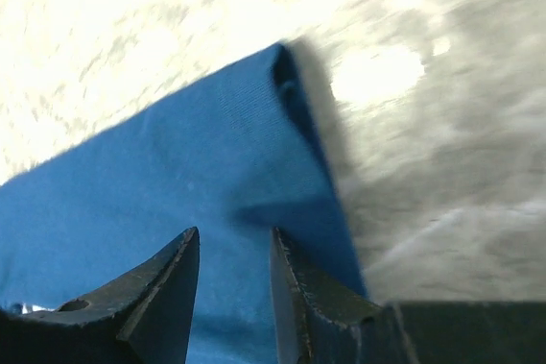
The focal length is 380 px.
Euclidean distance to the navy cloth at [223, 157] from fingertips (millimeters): 32
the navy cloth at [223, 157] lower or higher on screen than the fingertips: higher
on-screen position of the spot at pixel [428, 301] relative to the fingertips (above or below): below
